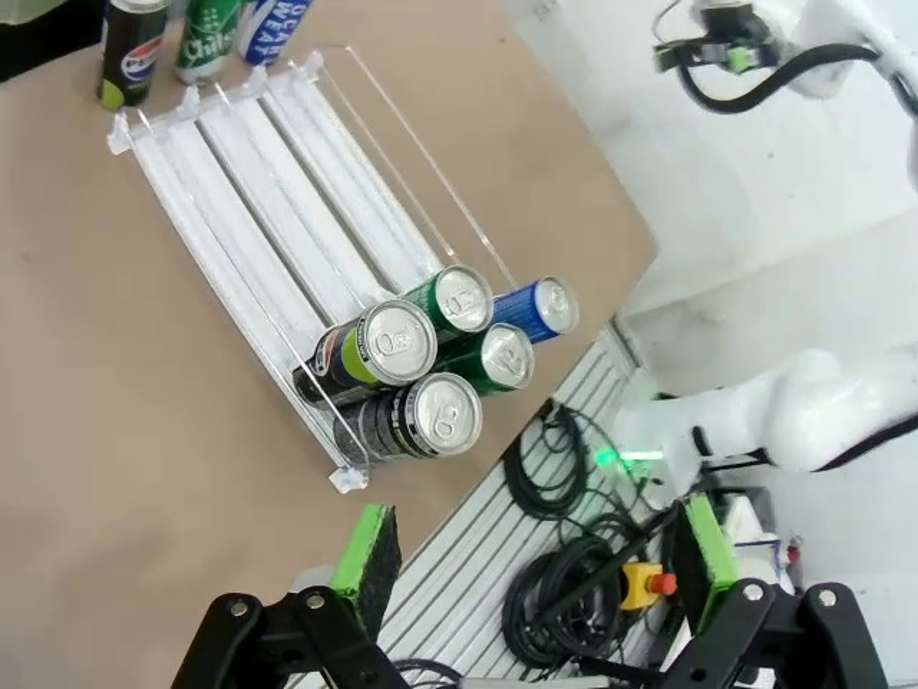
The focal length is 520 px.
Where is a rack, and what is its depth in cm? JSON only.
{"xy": [297, 216], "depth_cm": 45.6}
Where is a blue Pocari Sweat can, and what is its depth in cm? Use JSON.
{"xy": [542, 309], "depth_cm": 42.0}
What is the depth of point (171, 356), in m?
0.37
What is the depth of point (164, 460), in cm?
34.6
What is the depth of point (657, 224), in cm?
181.0
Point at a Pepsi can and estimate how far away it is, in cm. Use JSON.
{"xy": [135, 22], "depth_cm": 28.1}
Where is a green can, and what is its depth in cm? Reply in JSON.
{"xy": [495, 359], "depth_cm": 37.4}
